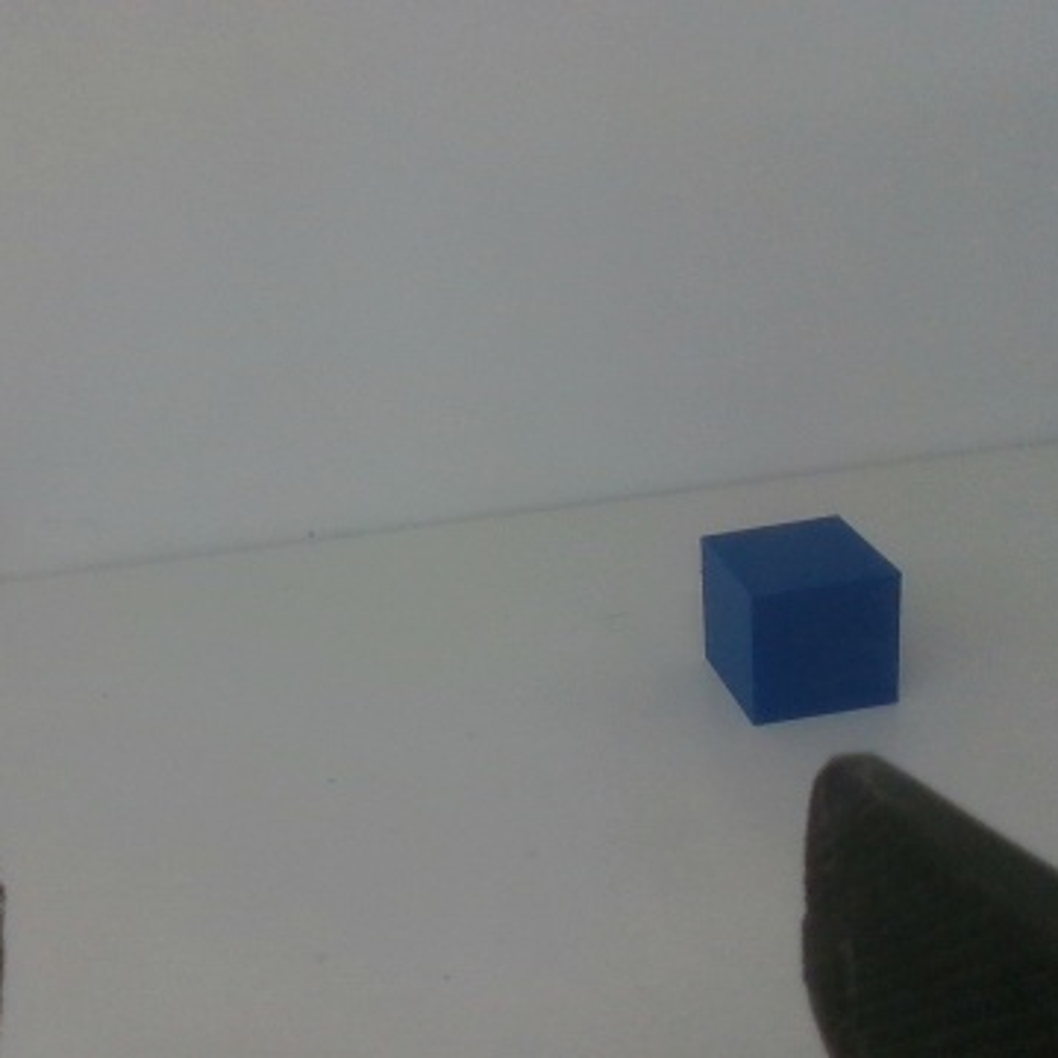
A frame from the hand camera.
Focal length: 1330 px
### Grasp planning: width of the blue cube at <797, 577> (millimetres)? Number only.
63

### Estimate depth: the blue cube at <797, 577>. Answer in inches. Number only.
16.8

